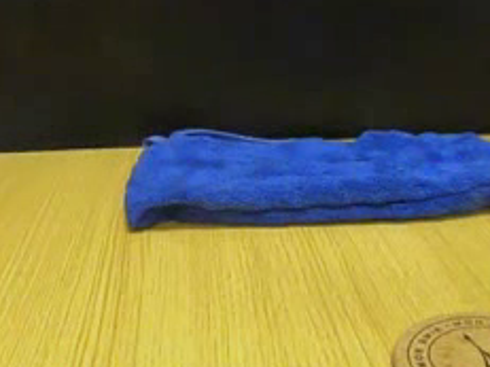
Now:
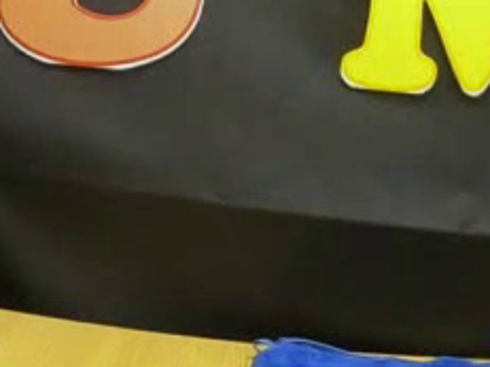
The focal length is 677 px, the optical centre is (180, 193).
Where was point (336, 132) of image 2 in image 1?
out of view
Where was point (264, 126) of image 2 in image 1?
out of view
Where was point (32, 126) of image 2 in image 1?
out of view
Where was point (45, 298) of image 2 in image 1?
out of view
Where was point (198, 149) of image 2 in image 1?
out of view
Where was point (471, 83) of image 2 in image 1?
out of view
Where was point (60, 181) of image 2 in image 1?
out of view
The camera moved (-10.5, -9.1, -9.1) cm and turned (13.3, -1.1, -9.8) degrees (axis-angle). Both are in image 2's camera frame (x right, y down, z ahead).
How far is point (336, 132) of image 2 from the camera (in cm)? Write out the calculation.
Match in image 1: out of view, so can't triangulate
Depth ≈ 73.7 cm
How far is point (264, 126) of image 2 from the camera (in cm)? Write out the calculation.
Match in image 1: out of view, so can't triangulate
Depth ≈ 75.0 cm
